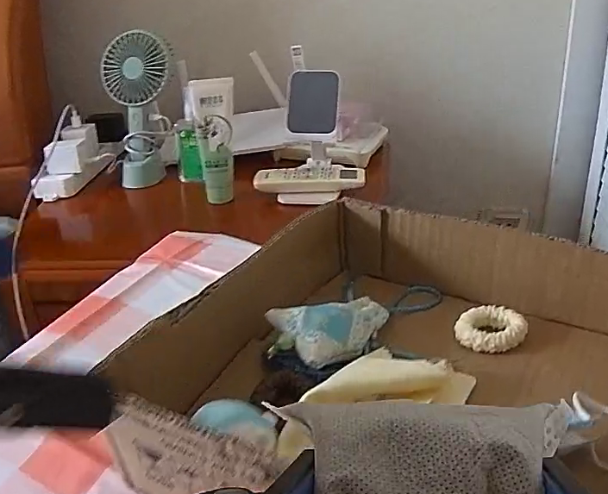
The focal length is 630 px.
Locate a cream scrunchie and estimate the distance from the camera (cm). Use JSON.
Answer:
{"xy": [491, 327], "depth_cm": 41.8}

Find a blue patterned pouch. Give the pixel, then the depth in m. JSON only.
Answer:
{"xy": [329, 329], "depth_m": 0.377}

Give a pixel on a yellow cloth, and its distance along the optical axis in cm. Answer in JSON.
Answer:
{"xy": [391, 383], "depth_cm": 34.5}

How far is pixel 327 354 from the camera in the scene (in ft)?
1.205

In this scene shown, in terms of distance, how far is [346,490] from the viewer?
119mm

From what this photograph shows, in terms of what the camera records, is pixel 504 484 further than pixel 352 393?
No

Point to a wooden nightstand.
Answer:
[212,220]

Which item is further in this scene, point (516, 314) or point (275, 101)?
point (275, 101)

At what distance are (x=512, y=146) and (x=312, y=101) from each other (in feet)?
1.310

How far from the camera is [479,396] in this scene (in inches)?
14.17

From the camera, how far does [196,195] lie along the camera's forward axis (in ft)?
2.745

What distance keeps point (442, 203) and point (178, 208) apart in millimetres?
477

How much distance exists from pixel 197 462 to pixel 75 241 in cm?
54.3

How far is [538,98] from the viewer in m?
0.964

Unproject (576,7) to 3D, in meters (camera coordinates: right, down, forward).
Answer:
(0.396, -0.379, 0.874)

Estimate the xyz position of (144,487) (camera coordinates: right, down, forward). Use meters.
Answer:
(-0.088, 0.123, 0.317)

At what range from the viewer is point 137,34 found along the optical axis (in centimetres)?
82.4

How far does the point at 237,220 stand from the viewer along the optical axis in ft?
2.510

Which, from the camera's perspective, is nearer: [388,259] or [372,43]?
[388,259]

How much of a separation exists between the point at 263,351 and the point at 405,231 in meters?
0.139

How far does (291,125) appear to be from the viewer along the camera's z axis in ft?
2.606
